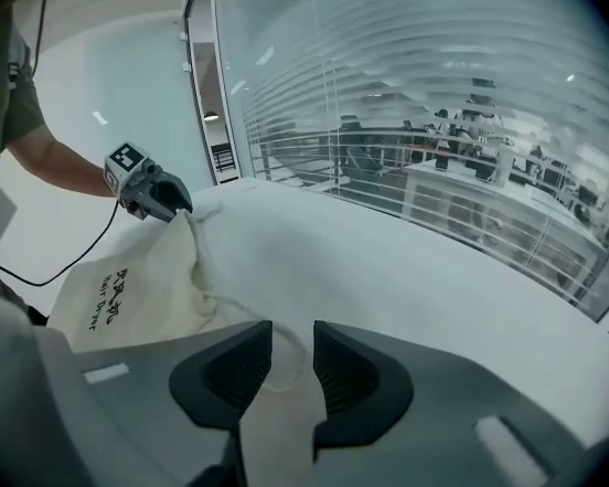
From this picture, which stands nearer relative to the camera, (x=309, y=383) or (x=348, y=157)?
(x=309, y=383)

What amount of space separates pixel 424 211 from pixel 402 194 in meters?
0.04

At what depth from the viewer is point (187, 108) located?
0.97 m

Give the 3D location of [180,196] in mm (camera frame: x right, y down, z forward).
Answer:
(-251, -97, 281)

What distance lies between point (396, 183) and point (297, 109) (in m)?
0.29

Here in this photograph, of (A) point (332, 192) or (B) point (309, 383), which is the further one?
(A) point (332, 192)

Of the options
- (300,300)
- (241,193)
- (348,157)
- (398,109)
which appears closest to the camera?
(300,300)

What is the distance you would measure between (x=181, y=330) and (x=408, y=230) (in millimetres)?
314

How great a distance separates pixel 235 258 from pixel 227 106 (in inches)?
28.50

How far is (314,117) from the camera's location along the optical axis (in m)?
0.31

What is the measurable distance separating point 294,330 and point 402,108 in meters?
0.32

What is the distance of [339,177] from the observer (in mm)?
334

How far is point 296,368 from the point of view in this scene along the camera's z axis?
0.351ft

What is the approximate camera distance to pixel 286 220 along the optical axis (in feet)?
0.95

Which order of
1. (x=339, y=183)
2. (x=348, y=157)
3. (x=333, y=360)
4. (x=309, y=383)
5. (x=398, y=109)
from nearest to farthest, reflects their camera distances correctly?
(x=333, y=360) < (x=309, y=383) < (x=398, y=109) < (x=348, y=157) < (x=339, y=183)

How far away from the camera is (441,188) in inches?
7.81

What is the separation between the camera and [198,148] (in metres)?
1.18

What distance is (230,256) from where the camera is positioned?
0.22 metres

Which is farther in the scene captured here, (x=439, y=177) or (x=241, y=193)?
(x=241, y=193)

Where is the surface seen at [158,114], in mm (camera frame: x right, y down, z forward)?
(-1180, -1072, 864)

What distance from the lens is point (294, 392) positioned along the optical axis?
93 mm

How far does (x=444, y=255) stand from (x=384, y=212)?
130 millimetres

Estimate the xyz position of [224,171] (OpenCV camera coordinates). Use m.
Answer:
(-0.865, -0.788, 1.620)
